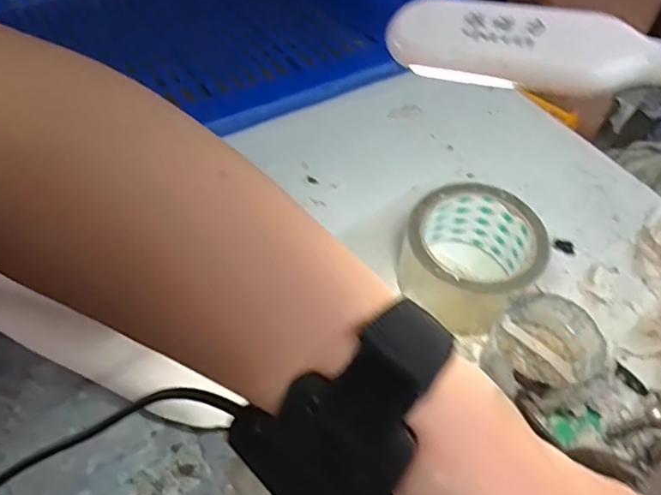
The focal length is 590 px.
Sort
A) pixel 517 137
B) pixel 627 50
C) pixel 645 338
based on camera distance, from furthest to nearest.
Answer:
pixel 517 137 > pixel 645 338 > pixel 627 50

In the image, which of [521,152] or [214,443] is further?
[521,152]

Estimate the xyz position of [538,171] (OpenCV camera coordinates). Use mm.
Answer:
(196, -72, 545)

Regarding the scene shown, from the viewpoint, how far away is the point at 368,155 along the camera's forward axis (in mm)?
548

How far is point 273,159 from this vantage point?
54.1cm

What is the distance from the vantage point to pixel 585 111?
151.6 centimetres

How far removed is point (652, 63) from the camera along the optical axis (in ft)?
0.510

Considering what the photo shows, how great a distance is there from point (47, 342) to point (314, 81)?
0.334 meters

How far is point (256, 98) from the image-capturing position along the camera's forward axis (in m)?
0.565

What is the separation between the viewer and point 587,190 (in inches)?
20.87

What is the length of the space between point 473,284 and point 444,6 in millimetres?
248

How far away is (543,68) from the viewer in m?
0.167

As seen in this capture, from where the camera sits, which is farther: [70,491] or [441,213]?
[441,213]

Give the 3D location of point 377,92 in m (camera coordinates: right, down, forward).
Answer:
(0.049, -0.159, 0.599)

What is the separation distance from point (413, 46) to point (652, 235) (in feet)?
1.295

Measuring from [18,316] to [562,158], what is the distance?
1.539ft

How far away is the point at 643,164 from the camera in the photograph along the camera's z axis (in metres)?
0.776

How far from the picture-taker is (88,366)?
1.280 feet

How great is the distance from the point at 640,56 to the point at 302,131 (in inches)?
16.96

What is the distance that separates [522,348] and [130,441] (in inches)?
10.40

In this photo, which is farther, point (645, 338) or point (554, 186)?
point (554, 186)

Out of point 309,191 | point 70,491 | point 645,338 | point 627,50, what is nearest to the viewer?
point 627,50

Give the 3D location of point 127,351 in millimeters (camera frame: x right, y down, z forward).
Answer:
(-127, 65, 379)
